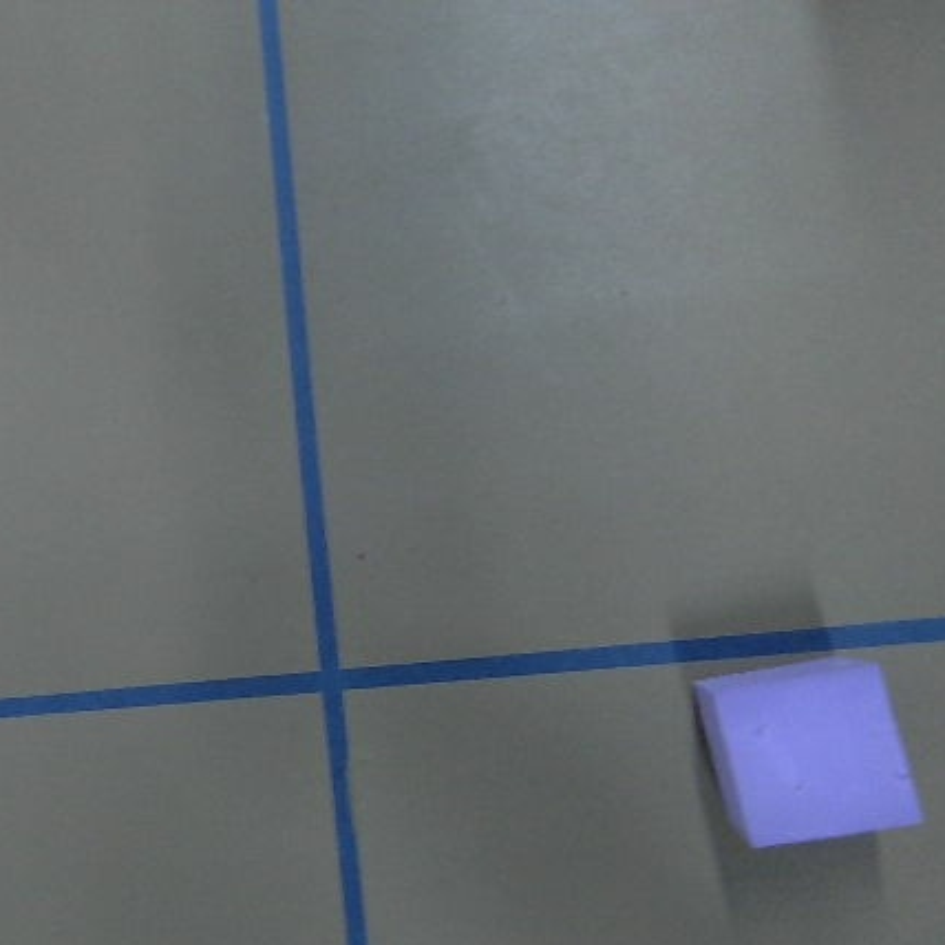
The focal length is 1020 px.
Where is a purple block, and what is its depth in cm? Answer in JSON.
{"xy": [807, 745], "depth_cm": 39.1}
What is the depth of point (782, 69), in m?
0.480
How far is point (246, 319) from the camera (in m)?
0.529
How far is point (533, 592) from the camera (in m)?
0.498
